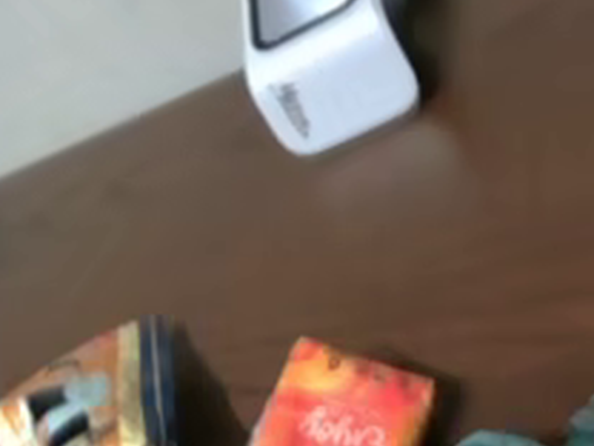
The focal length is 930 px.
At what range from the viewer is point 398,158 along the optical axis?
18.64 inches

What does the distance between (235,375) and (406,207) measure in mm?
112

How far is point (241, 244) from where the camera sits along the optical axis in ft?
1.638

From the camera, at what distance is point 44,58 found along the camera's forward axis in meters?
0.733

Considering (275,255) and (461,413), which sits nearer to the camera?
(461,413)

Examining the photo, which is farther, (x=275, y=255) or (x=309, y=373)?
(x=275, y=255)

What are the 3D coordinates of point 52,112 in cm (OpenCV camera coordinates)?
(-20.2, -9.2, 76.8)

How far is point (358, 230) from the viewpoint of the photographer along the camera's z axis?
17.64 inches

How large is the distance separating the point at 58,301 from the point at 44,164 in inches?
9.55

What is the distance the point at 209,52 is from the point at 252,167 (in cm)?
16.0

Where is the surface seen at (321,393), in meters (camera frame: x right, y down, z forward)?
(0.008, 0.056, 0.313)

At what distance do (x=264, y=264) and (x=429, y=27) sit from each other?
19.6 centimetres

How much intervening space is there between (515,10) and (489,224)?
18.0 centimetres

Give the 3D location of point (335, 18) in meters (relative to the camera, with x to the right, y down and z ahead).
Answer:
(0.020, -0.107, 0.481)

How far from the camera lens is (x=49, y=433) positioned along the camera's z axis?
14.16 inches

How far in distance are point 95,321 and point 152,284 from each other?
1.57 inches

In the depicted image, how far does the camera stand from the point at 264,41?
512 millimetres

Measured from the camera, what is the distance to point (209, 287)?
486 mm

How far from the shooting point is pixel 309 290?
435 millimetres

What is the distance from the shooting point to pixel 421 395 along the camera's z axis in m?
0.310
